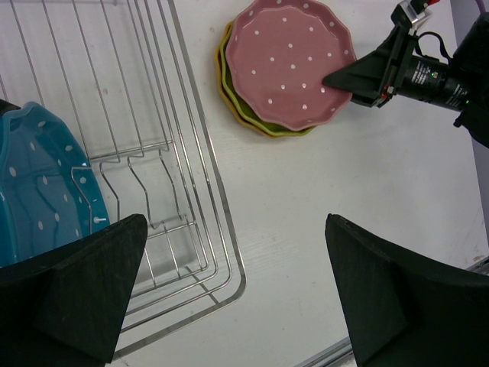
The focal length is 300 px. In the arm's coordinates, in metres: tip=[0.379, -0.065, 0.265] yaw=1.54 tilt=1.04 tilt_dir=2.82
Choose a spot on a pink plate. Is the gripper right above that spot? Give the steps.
Pink plate: pixel (290, 61)
Where the gripper would land: (153, 216)
Gap right in the picture ≈ 0.177 m
Gap up in the picture ≈ 0.220 m
Picture right, in the arm's axes = (cos(yaw), sin(yaw)) = (cos(1.54), sin(1.54)) = (0.031, 1.000)
Picture up, in the arm's axes = (-sin(yaw), cos(yaw)) = (-1.000, 0.031)
Move = gap right * picture right + gap up * picture up = 0.177 * (0.031, 1.000) + 0.220 * (-1.000, 0.031) = (-0.215, 0.184) m
Goal = tip + move = (0.379, -0.065) + (-0.215, 0.184) = (0.164, 0.119) m
Length of the move = sqrt((-0.215)^2 + 0.184^2) = 0.283 m
Lined up (within 0.02 m)? 0.283 >= 0.02, so no
